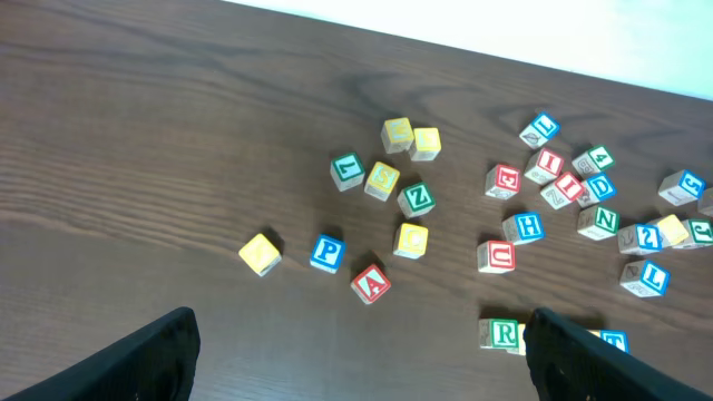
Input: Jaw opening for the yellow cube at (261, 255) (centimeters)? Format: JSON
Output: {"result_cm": 3.4}
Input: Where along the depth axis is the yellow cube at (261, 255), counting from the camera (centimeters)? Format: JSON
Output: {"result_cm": 36.8}
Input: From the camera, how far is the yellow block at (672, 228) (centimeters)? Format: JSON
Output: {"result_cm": 43.1}
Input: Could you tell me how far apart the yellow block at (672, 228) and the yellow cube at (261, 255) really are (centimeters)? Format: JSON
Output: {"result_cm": 48.2}
